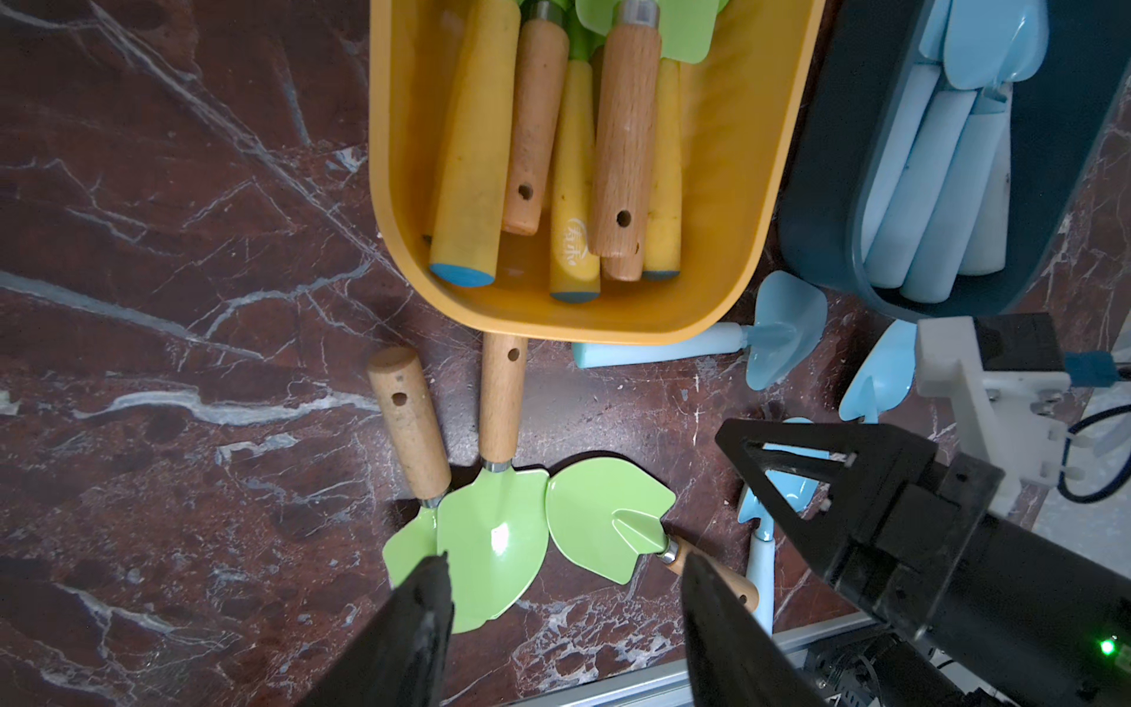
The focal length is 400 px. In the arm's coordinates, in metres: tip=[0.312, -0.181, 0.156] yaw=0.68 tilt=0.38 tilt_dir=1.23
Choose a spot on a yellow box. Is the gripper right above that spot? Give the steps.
Yellow box: pixel (744, 86)
Where the gripper would land: (490, 392)
Error right in the image: about 0.127 m
Error up in the image: about 0.138 m
Image right, in the arm's axes = (cos(yaw), sin(yaw)) = (cos(0.68), sin(0.68)) = (0.778, 0.629)
Image up, in the arm's axes = (-sin(yaw), cos(yaw)) = (-0.629, 0.778)
Move = error right * image right + error up * image up = 0.127 * (0.778, 0.629) + 0.138 * (-0.629, 0.778) = (0.012, 0.187) m
New position = tip + move = (0.312, -0.181) + (0.012, 0.187) = (0.324, 0.006) m
Length of the move = sqrt(0.012^2 + 0.187^2) = 0.187 m
Lined up (within 0.02 m)? 0.187 >= 0.02, so no
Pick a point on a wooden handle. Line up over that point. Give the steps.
Wooden handle: pixel (394, 372)
Where the gripper would land: (490, 392)
Error right in the image: about -0.043 m
Error up in the image: about 0.018 m
Image right, in the arm's axes = (cos(yaw), sin(yaw)) = (cos(0.68), sin(0.68)) = (0.778, 0.629)
Image up, in the arm's axes = (-sin(yaw), cos(yaw)) = (-0.629, 0.778)
Move = error right * image right + error up * image up = -0.043 * (0.778, 0.629) + 0.018 * (-0.629, 0.778) = (-0.045, -0.013) m
New position = tip + move = (0.312, -0.181) + (-0.045, -0.013) = (0.267, -0.194) m
Length of the move = sqrt((-0.045)^2 + (-0.013)^2) = 0.047 m
Lined up before moving (within 0.02 m)? 0.047 >= 0.02, so no
